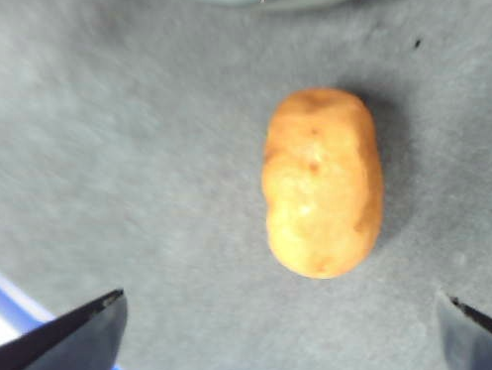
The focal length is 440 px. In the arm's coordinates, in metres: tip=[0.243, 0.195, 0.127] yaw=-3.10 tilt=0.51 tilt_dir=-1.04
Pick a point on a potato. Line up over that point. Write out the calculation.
Potato: pixel (322, 182)
Going straight down, the gripper lands at: (341, 279)
Gap right in the image ≈ -0.002 m
Gap up in the image ≈ 0.046 m
Image right, in the arm's axes = (cos(yaw), sin(yaw)) = (cos(-3.10), sin(-3.10)) = (-0.999, -0.042)
Image up, in the arm's axes = (-sin(yaw), cos(yaw)) = (0.042, -0.999)
Move = gap right × image right + gap up × image up = -0.002 × (-0.999, -0.042) + 0.046 × (0.042, -0.999) = (0.004, -0.046) m
New position = tip + move = (0.243, 0.195) + (0.004, -0.046) = (0.247, 0.149) m
Distance to move = √(0.004² + (-0.046)²) = 0.046 m
Lined up before the move (within 0.02 m)? 0.046 ≥ 0.02, so no
